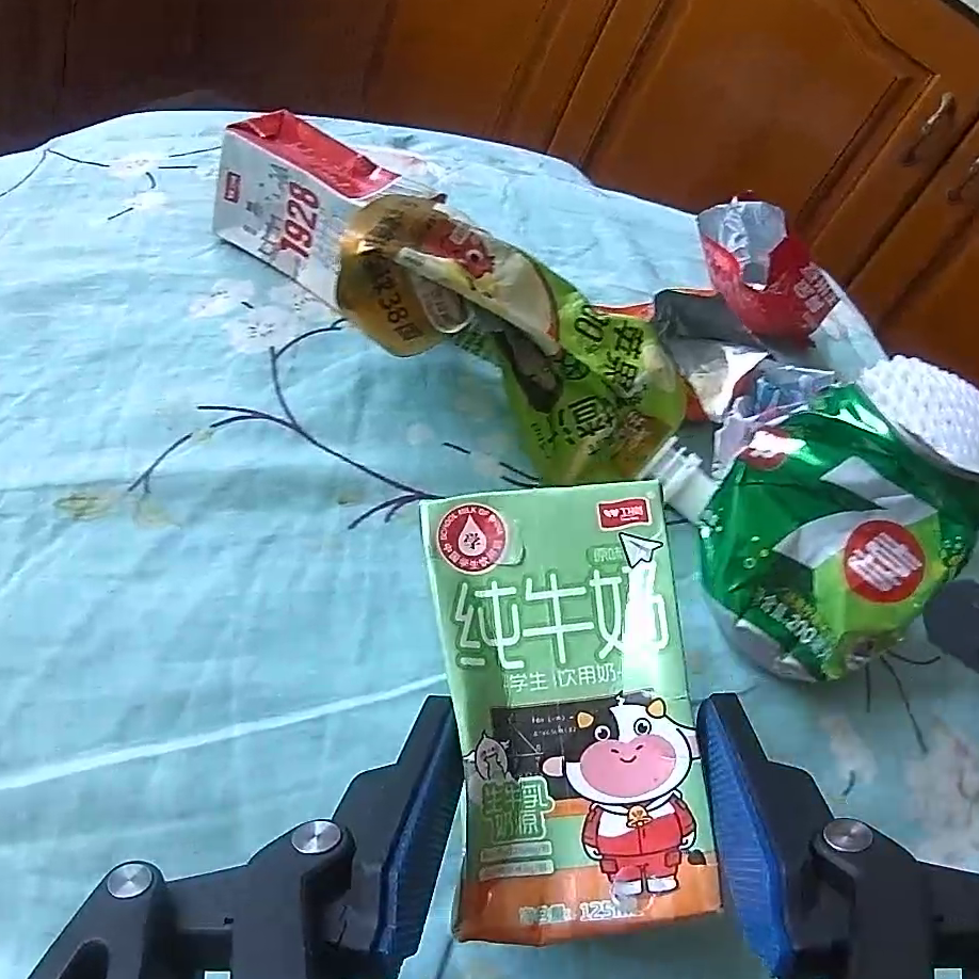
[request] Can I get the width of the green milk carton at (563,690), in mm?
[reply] Roughly 39 mm.
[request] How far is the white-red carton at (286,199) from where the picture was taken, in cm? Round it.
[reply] I'd say 20 cm.
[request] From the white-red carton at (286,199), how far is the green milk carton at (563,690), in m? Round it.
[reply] I get 0.21 m.
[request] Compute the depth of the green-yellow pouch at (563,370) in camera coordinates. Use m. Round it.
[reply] It's 0.21 m away.
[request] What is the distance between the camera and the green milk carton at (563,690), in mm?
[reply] 107 mm.
